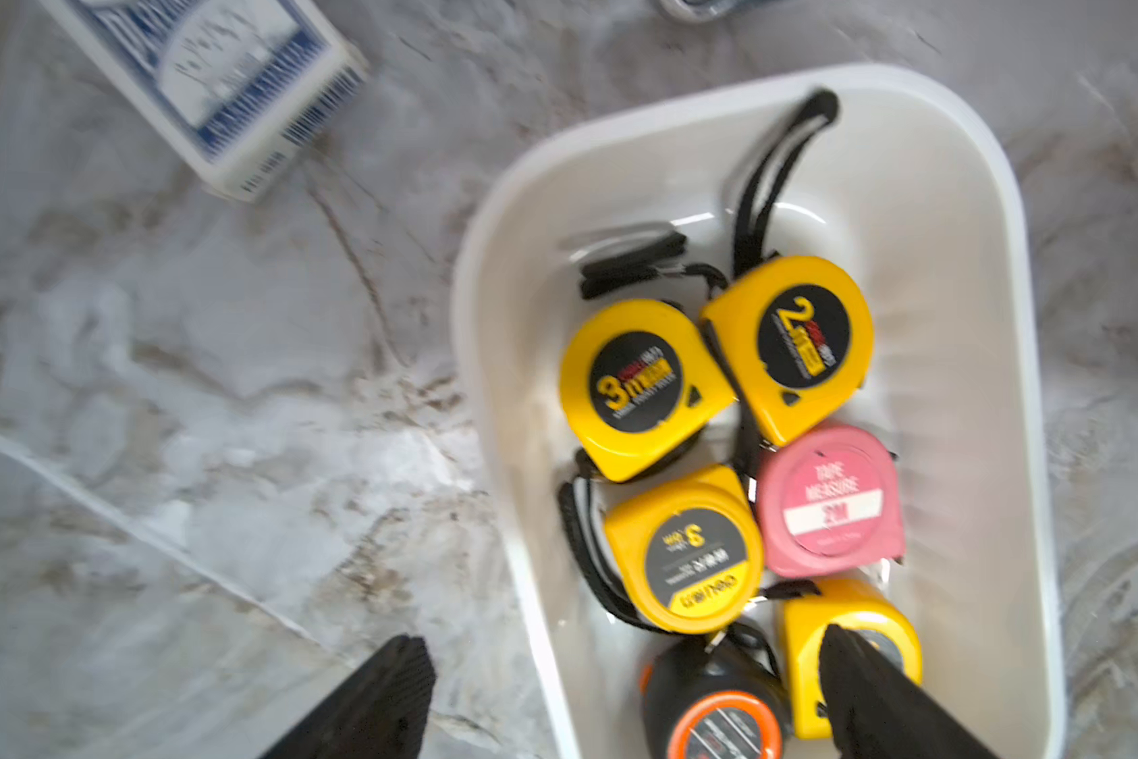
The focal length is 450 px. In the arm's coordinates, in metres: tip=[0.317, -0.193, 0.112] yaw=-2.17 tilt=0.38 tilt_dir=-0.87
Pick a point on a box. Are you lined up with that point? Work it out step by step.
Box: at (221, 53)
Spot straight below the gripper: (603, 506)
Offset right in the picture ≈ -0.123 m
Offset up in the picture ≈ 0.151 m
Picture right, in the arm's axes = (cos(yaw), sin(yaw)) = (cos(-2.17), sin(-2.17)) = (-0.564, -0.826)
Picture up, in the arm's axes = (-sin(yaw), cos(yaw)) = (0.826, -0.564)
Move = offset right × picture right + offset up × picture up = -0.123 × (-0.564, -0.826) + 0.151 × (0.826, -0.564) = (0.194, 0.016) m
New position = tip + move = (0.317, -0.193) + (0.194, 0.016) = (0.511, -0.177) m
Distance to move = √(0.194² + 0.016²) = 0.195 m
Lined up (within 0.02 m)? 0.195 ≥ 0.02, so no
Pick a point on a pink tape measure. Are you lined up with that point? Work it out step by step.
Pink tape measure: at (829, 484)
Spot straight below the gripper: (603, 506)
Offset right in the picture ≈ 0.091 m
Offset up in the picture ≈ 0.009 m
Picture right, in the arm's axes = (cos(yaw), sin(yaw)) = (cos(-2.17), sin(-2.17)) = (-0.564, -0.826)
Picture up, in the arm's axes = (-sin(yaw), cos(yaw)) = (0.826, -0.564)
Move = offset right × picture right + offset up × picture up = 0.091 × (-0.564, -0.826) + 0.009 × (0.826, -0.564) = (-0.044, -0.080) m
New position = tip + move = (0.317, -0.193) + (-0.044, -0.080) = (0.273, -0.273) m
Distance to move = √((-0.044)² + (-0.080)²) = 0.091 m
Lined up (within 0.02 m)? 0.091 ≥ 0.02, so no
